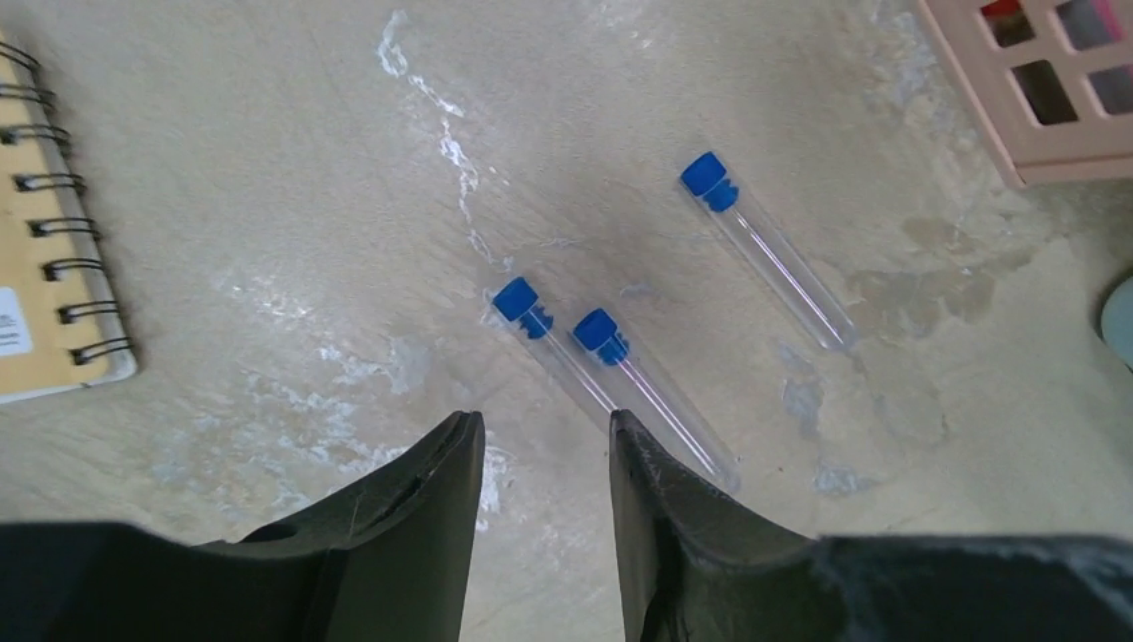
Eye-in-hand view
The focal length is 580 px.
### How far should the jaws open to grab the blue-capped tube at (734, 207)? Tell me briefly.
About 1.5 cm.

### I want to know how far the blue-capped tube at (734, 207) is from the camera. Answer in a sentence.
I'd say 19.2 cm.

